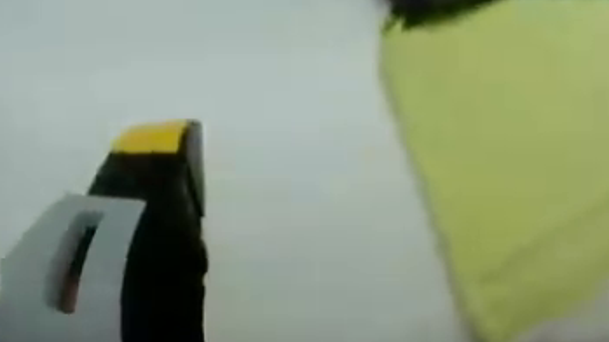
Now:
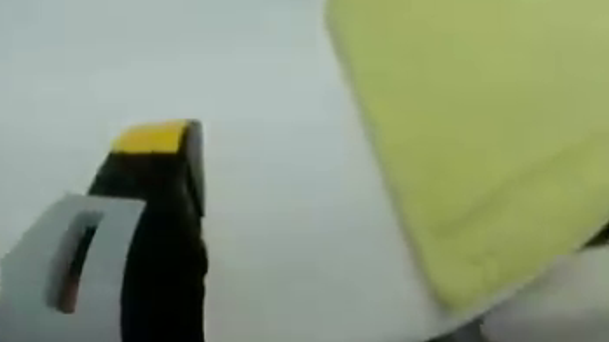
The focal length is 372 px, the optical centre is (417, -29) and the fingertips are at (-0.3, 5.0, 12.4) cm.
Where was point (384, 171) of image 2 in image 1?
[433, 221]
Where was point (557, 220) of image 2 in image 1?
[594, 266]
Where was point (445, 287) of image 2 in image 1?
[484, 326]
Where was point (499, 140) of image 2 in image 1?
[541, 191]
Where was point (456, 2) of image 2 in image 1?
[502, 56]
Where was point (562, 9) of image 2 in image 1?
[600, 61]
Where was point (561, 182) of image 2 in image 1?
[596, 229]
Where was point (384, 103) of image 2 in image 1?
[435, 158]
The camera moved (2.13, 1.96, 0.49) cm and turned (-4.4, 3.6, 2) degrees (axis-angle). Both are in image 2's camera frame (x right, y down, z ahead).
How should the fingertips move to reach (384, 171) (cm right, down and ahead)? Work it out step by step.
Match in image 1: (433, 221)
Lens distortion: too large to triangulate
Depth by eye ~ 19.0 cm
Right of the camera ~ -1.9 cm
Down from the camera ~ 11.5 cm
From the fingertips = (right, down, depth) - fingertips = (-1.9, 11.5, 19.0) - (-0.3, 5.0, 12.4) = (-1.6, 6.5, 6.6) cm
Would the fingertips close on that exact spot? no
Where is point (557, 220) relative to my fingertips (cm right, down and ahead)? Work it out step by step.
Match in image 1: (594, 266)
Lens distortion: too large to triangulate
Depth by eye ~ 19.7 cm
Right of the camera ~ 9.5 cm
Down from the camera ~ 16.9 cm
From the fingertips = (right, down, depth) - fingertips = (9.5, 16.9, 19.7) - (-0.3, 5.0, 12.4) = (9.8, 11.9, 7.3) cm
Would the fingertips close on that exact spot? no
